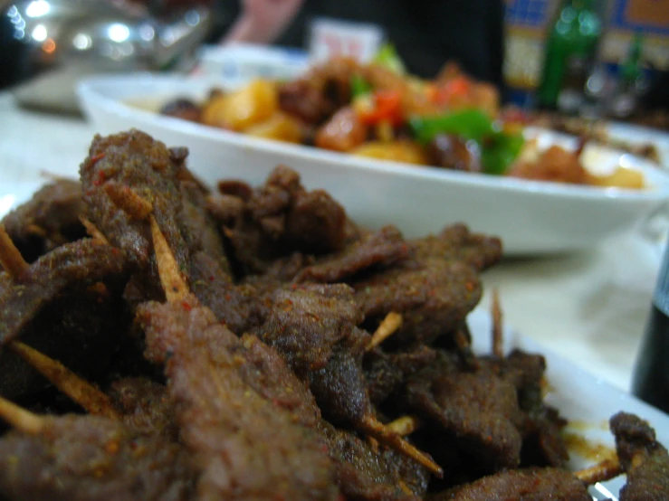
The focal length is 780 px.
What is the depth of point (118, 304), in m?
0.184
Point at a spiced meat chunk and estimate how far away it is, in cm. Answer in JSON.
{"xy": [145, 193], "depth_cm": 18.1}
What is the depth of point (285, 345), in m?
0.177
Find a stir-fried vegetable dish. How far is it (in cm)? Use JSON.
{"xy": [393, 120], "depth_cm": 32.7}
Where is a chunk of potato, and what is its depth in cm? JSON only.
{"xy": [393, 151], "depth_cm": 30.8}
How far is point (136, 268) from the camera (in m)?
0.178
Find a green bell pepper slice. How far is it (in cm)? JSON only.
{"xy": [475, 131], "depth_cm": 32.2}
